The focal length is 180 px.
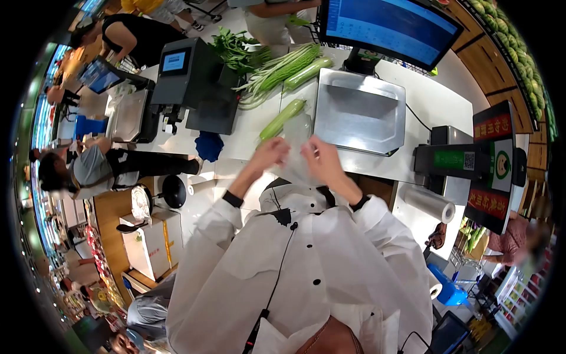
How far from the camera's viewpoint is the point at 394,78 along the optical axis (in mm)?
669

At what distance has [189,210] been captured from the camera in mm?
1685

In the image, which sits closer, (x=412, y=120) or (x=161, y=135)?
(x=412, y=120)

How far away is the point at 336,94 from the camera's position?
0.59 meters

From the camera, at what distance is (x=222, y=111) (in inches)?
28.36

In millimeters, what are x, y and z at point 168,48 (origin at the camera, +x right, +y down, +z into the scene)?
(-380, -429, 366)

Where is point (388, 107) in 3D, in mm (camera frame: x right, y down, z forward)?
(391, -285, 572)

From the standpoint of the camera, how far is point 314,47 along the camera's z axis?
0.64 metres

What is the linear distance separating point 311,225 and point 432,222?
2.748 ft

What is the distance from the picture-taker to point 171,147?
830mm

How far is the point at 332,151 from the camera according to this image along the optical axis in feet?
1.31

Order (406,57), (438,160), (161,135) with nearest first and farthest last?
(406,57)
(438,160)
(161,135)

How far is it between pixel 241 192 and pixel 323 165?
0.20 meters

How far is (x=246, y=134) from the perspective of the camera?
30.15 inches

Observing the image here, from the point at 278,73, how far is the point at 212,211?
2.010 feet

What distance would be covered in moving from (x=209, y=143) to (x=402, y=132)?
2.715ft

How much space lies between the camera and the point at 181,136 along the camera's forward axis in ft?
2.73

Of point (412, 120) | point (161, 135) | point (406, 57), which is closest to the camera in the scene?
point (406, 57)

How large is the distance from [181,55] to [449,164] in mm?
966

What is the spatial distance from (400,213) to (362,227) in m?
0.54

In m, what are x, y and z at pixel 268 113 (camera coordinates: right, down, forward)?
(-0.077, -0.306, 0.760)

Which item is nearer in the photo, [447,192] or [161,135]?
[447,192]
